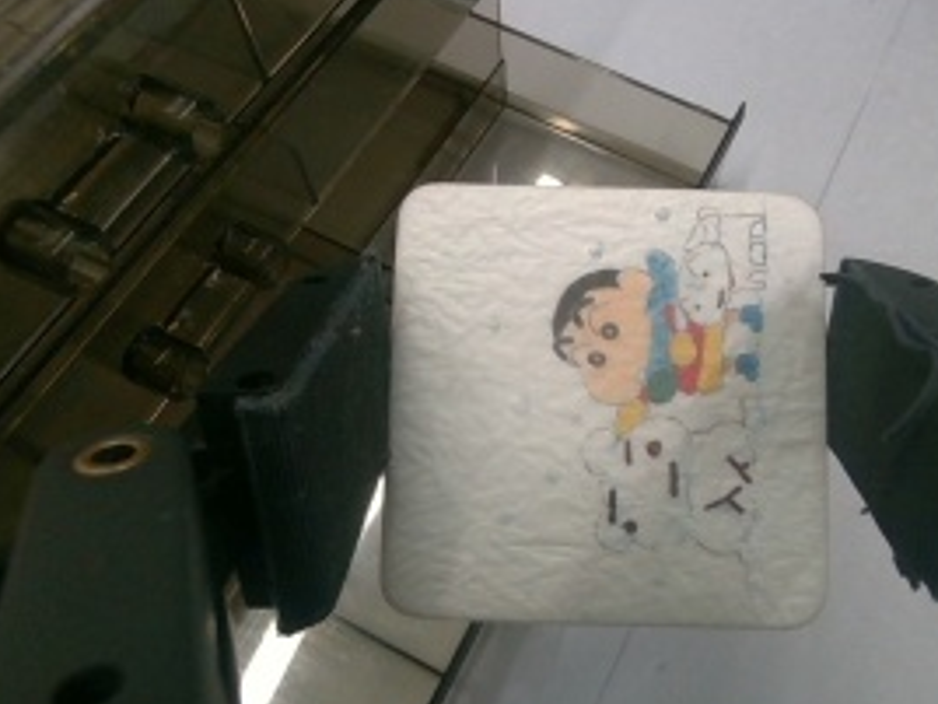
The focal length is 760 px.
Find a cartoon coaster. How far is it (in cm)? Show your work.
Position in the image: (603, 481)
Opposite edges: (602, 622), (613, 191)
Size in pixels = sqrt((613 - 602)^2 + (622 - 191)^2) = 431 px
Actual size ≈ 5.1 cm
Depth = focal length * actual size / size in pixels = 760 * 5.1 / 431 = 9.0 cm
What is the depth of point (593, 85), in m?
0.203
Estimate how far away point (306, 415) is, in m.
0.069
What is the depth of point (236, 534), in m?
0.071
